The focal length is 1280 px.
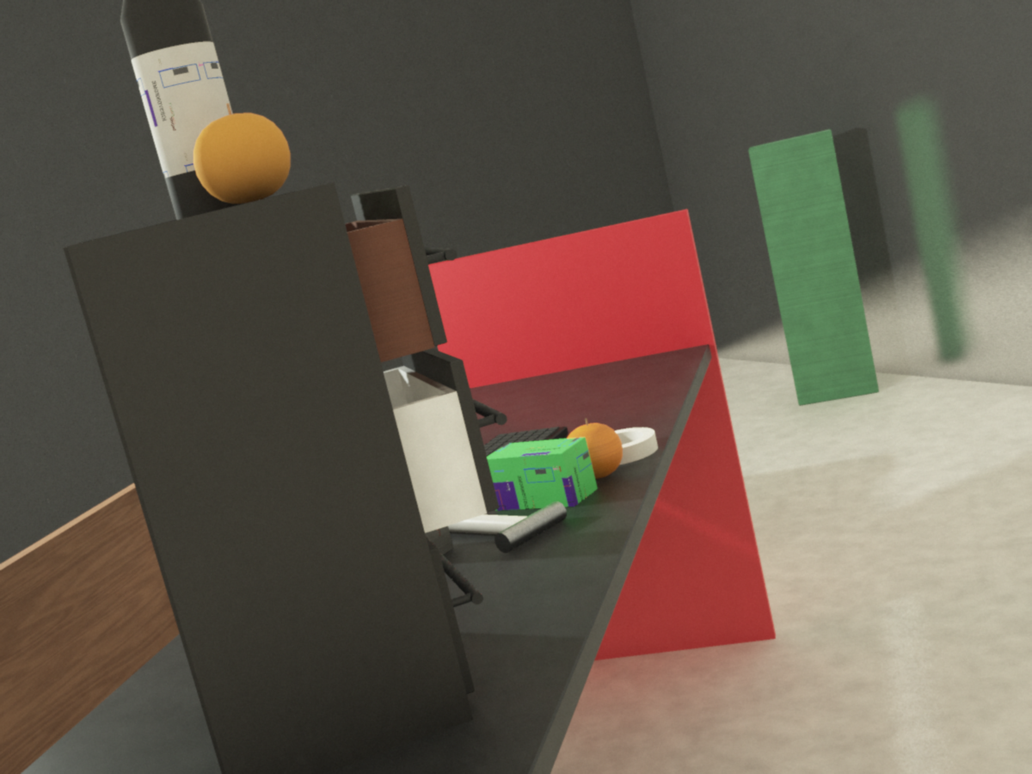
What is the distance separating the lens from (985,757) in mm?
2087

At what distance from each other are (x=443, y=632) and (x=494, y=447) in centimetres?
95.2

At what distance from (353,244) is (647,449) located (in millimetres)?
874

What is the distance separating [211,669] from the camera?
3.519ft

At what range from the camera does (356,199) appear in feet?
4.208

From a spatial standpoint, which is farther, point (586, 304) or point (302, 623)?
point (586, 304)

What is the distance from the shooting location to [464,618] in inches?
55.01

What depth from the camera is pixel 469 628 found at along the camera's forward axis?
1366mm

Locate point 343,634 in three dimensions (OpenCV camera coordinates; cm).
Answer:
(-14.8, 21.2, 110.2)

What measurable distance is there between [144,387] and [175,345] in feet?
0.137

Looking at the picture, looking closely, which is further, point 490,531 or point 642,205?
point 642,205

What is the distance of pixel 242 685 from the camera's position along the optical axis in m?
1.082

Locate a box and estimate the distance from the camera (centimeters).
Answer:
[542, 473], 172.0 centimeters

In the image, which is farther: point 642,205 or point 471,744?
point 642,205

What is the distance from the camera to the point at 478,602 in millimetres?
1195

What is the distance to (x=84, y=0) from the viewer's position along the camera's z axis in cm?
453.9

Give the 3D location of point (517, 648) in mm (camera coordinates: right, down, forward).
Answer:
(1, 261, 1281)

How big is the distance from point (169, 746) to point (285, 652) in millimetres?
245
